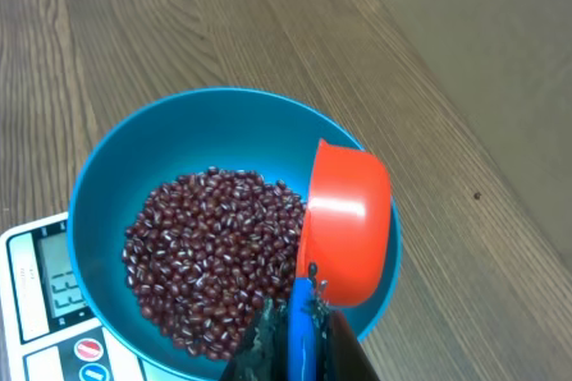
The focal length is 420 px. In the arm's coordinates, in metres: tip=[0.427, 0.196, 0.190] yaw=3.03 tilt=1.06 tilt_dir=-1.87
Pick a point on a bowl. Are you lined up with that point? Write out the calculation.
Bowl: pixel (229, 128)
Spot straight below the gripper: (312, 330)
Offset right in the image ≈ -0.017 m
Offset up in the image ≈ 0.156 m
Image right, in the arm's axes = (cos(yaw), sin(yaw)) = (cos(3.03), sin(3.03)) = (-0.994, 0.111)
Image up, in the arm's axes = (-sin(yaw), cos(yaw)) = (-0.111, -0.994)
Move = offset right × image right + offset up × image up = -0.017 × (-0.994, 0.111) + 0.156 × (-0.111, -0.994) = (0.000, -0.157) m
Goal = tip + move = (0.427, 0.196) + (0.000, -0.157) = (0.427, 0.039) m
Distance to move = √(0.000² + (-0.157)²) = 0.157 m
Lined up (within 0.02 m)? 0.157 ≥ 0.02, so no
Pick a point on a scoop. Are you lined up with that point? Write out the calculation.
Scoop: pixel (346, 229)
Spot straight below the gripper: (312, 330)
Offset right in the image ≈ 0.021 m
Offset up in the image ≈ 0.044 m
Image right, in the arm's axes = (cos(yaw), sin(yaw)) = (cos(3.03), sin(3.03)) = (-0.994, 0.111)
Image up, in the arm's axes = (-sin(yaw), cos(yaw)) = (-0.111, -0.994)
Move = offset right × image right + offset up × image up = 0.021 × (-0.994, 0.111) + 0.044 × (-0.111, -0.994) = (-0.026, -0.041) m
Goal = tip + move = (0.427, 0.196) + (-0.026, -0.041) = (0.401, 0.155) m
Distance to move = √((-0.026)² + (-0.041)²) = 0.049 m
Lined up (within 0.02 m)? 0.049 ≥ 0.02, so no
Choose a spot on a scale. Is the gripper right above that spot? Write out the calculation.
Scale: pixel (76, 371)
Spot straight below the gripper: (312, 330)
Offset right in the image ≈ -0.075 m
Offset up in the image ≈ 0.014 m (measured in the arm's xy plane; from this camera angle, the point appears below the landing spot)
Image right, in the arm's axes = (cos(yaw), sin(yaw)) = (cos(3.03), sin(3.03)) = (-0.994, 0.111)
Image up, in the arm's axes = (-sin(yaw), cos(yaw)) = (-0.111, -0.994)
Move = offset right × image right + offset up × image up = -0.075 × (-0.994, 0.111) + 0.014 × (-0.111, -0.994) = (0.073, -0.022) m
Goal = tip + move = (0.427, 0.196) + (0.073, -0.022) = (0.500, 0.174) m
Distance to move = √(0.073² + (-0.022)²) = 0.076 m
Lined up (within 0.02 m)? 0.076 ≥ 0.02, so no
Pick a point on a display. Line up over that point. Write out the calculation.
Display: pixel (64, 297)
Spot straight below the gripper: (312, 330)
Offset right in the image ≈ -0.093 m
Offset up in the image ≈ 0.053 m
Image right, in the arm's axes = (cos(yaw), sin(yaw)) = (cos(3.03), sin(3.03)) = (-0.994, 0.111)
Image up, in the arm's axes = (-sin(yaw), cos(yaw)) = (-0.111, -0.994)
Move = offset right × image right + offset up × image up = -0.093 × (-0.994, 0.111) + 0.053 × (-0.111, -0.994) = (0.087, -0.063) m
Goal = tip + move = (0.427, 0.196) + (0.087, -0.063) = (0.514, 0.133) m
Distance to move = √(0.087² + (-0.063)²) = 0.107 m
Lined up before moving (within 0.02 m)? 0.107 ≥ 0.02, so no
